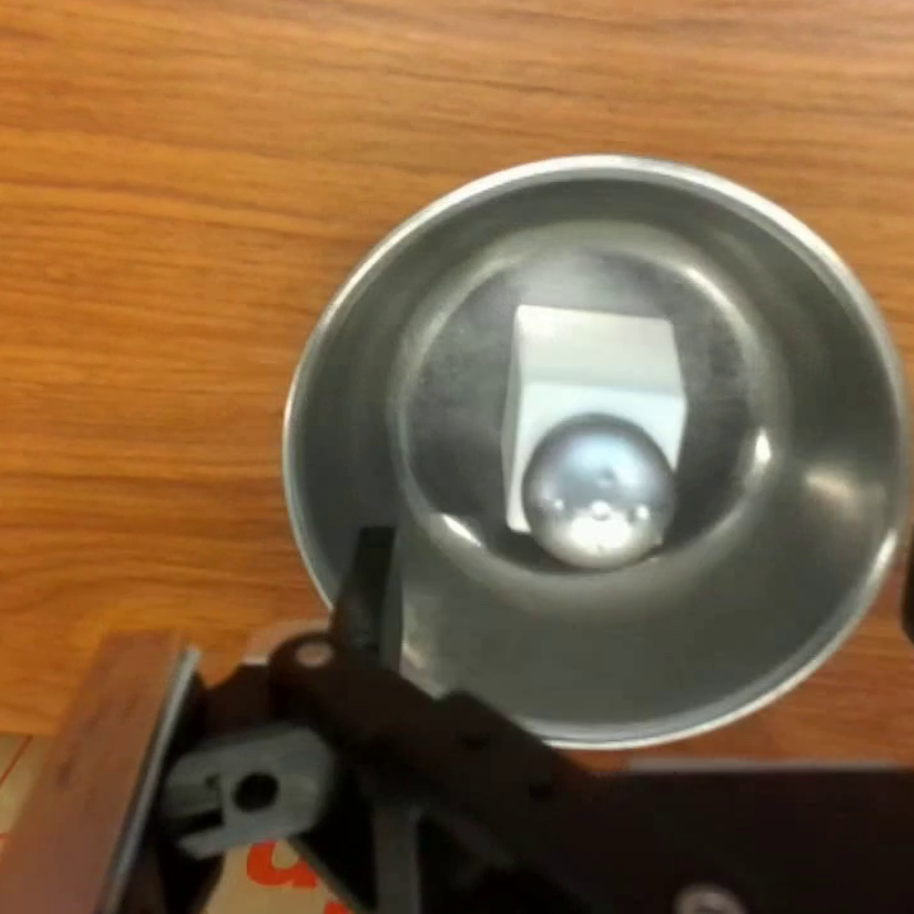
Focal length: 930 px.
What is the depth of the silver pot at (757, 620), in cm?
18.7
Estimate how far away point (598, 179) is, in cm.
17.3
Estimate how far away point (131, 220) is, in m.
0.22
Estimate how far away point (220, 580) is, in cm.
24.5
